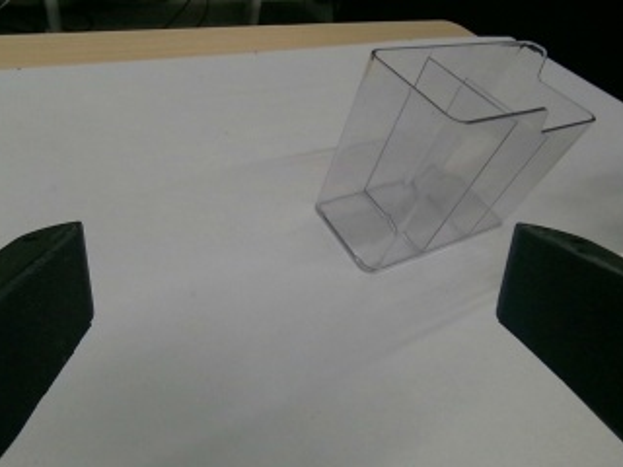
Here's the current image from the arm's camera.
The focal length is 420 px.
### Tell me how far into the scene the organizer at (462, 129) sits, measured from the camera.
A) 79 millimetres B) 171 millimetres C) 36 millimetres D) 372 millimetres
B

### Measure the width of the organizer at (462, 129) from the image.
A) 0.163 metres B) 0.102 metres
A

